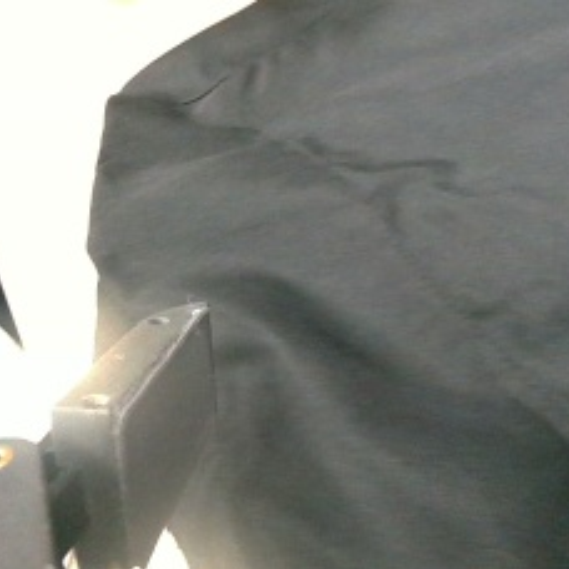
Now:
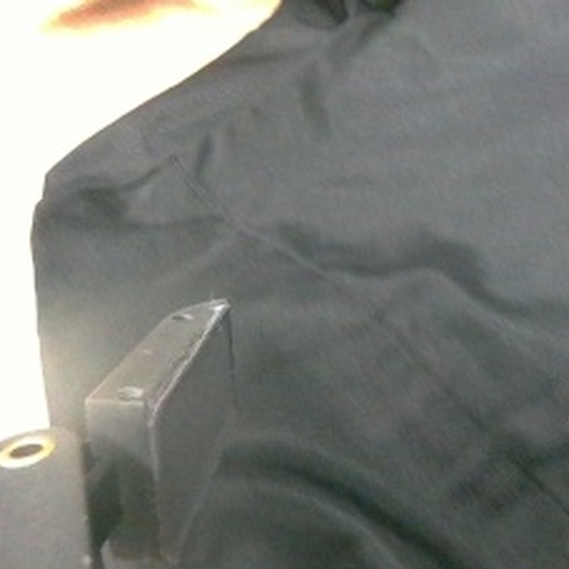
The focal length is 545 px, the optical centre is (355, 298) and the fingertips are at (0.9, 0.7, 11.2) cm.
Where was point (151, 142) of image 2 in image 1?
[207, 66]
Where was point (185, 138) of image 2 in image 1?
[236, 62]
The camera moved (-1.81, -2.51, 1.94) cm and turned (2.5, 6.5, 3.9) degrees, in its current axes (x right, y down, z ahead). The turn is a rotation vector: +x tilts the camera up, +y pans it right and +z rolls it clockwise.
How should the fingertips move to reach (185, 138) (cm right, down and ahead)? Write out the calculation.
In image 1: (236, 62)
Lens distortion: small
Corrected for the turn = (236, 62) rotated by (-2.5, -6.5, -3.9) degrees = (157, 93)
Parallax in y = 93 − 138 = -45 px
Pixels from centre = 93 − 298 = -205 px
Depth = (focal length × move down − pixels from centre × move ahead) ÷ parallax = (545 × (-2.51) − (-205) × 1.94) ÷ (-45) = (-1367.95 − (-397.7)) ÷ (-45) = -970.25 ÷ (-45) = 21.6 cm
Right of the camera = (x − centre x) × depth ÷ focal length = (185 − 355) × 21.6 ÷ 545 = -6.7 cm
Down from the camera = (y − centre y) × depth ÷ focal length = (138 − 298) × 21.6 ÷ 545 = -6.3 cm
Offset = (right, down, depth) − fingertips = (-6.7, -6.3, 21.6) − (0.9, 0.7, 11.2) = (-7.6, -7.0, 10.4) cm
Would the fingertips close on that exact spot? no
